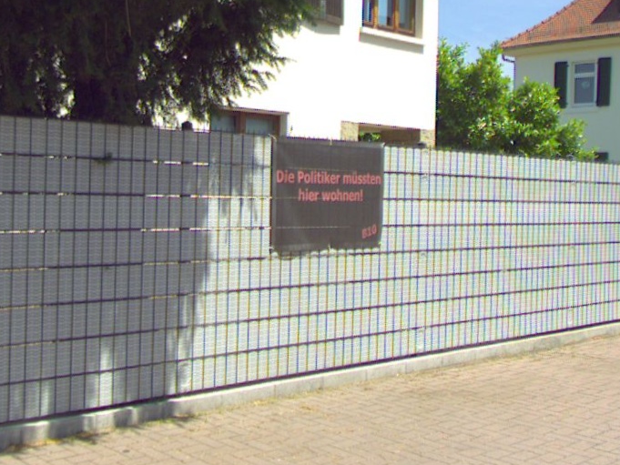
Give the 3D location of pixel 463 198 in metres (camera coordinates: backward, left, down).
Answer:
(-7.92, -1.25, -0.28)

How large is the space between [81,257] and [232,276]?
48.0 inches

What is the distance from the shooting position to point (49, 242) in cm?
487

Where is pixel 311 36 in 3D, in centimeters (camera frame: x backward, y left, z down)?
(-1403, 1, -290)

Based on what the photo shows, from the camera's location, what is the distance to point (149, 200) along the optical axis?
17.7ft

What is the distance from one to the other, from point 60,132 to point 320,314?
2515mm

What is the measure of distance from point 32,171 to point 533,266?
17.9 ft

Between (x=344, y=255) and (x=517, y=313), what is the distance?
2.53m

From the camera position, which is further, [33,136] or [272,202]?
[272,202]

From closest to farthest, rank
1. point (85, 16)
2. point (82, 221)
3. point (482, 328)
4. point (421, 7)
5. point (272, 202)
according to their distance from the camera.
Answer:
point (85, 16), point (82, 221), point (272, 202), point (482, 328), point (421, 7)

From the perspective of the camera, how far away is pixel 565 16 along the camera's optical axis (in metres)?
39.5

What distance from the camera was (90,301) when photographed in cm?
508

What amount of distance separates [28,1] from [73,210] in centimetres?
116

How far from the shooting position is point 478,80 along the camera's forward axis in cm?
1932

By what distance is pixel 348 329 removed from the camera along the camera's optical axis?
6.85m

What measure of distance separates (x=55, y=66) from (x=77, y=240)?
98cm

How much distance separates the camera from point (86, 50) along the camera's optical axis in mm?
4658

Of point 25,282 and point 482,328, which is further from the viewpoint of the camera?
point 482,328

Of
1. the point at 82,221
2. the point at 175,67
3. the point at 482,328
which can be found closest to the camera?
the point at 82,221

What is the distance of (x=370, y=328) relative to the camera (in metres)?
7.05

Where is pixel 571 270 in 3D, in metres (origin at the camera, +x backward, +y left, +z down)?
(-9.41, -2.48, 0.35)

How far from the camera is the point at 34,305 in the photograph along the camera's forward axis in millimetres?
4845

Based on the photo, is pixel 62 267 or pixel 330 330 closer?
pixel 62 267
